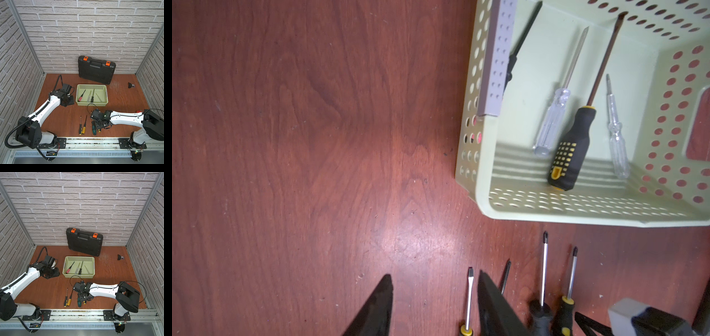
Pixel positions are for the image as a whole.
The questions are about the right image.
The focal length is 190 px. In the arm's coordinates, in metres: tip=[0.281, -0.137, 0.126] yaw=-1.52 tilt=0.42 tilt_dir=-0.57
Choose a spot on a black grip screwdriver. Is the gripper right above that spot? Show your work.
Black grip screwdriver: at (570, 148)
Going straight down, the gripper lands at: (410, 206)
Error right in the image ≈ 0.183 m
Error up in the image ≈ 0.058 m
Image right, in the arm's axes = (cos(yaw), sin(yaw)) = (cos(-1.52), sin(-1.52)) = (0.051, -0.999)
Image up, in the arm's axes = (-sin(yaw), cos(yaw)) = (0.999, 0.051)
Move = error right × image right + error up × image up = 0.183 × (0.051, -0.999) + 0.058 × (0.999, 0.051) = (0.067, -0.180) m
Target = tip + move = (0.281, -0.137) + (0.067, -0.180) = (0.348, -0.317) m
Distance to move = √(0.067² + (-0.180)²) = 0.192 m
Lined up (within 0.02 m)? 0.192 ≥ 0.02, so no
